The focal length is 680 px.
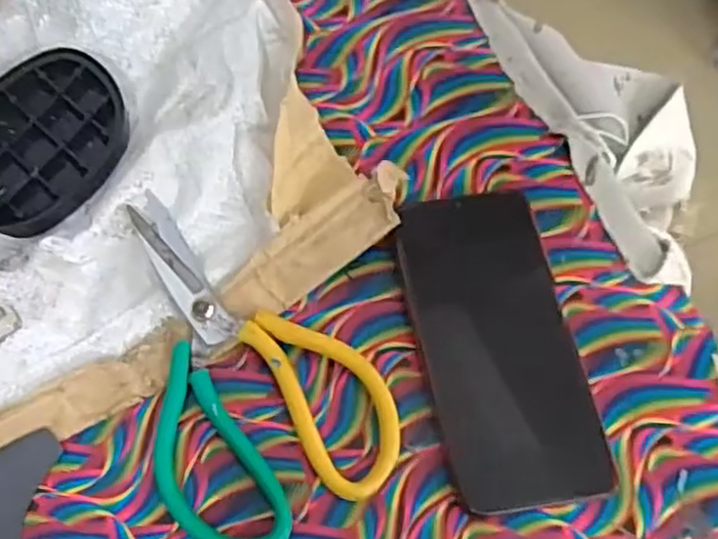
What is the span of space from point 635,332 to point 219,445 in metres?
0.223

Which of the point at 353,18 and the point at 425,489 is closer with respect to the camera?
the point at 425,489

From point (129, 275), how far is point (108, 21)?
0.542 ft

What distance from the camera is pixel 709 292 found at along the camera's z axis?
1439 mm

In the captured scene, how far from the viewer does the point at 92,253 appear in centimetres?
35.6

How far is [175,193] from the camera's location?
0.367 m

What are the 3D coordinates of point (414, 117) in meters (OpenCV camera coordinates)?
(0.029, -0.088, 0.422)

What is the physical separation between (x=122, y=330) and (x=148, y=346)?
0.016 meters

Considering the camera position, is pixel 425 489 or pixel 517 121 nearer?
pixel 425 489

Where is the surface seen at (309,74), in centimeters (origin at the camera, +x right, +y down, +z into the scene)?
(-3.2, -11.7, 42.4)

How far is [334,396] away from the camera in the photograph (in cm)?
34.9

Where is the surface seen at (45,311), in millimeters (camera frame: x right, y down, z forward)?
(-165, 22, 335)

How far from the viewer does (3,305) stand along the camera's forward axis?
13.09 inches

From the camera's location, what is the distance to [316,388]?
1.147 feet

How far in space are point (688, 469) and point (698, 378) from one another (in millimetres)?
48

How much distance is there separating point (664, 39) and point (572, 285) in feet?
4.265

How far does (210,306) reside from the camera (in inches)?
13.41

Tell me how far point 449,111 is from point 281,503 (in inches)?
9.71

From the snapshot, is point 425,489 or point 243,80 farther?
point 243,80

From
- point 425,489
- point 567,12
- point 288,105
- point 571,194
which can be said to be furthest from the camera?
point 567,12

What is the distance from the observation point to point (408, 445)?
1.140 feet

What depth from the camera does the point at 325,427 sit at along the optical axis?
341 millimetres

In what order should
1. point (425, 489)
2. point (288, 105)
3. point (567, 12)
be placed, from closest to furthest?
1. point (425, 489)
2. point (288, 105)
3. point (567, 12)
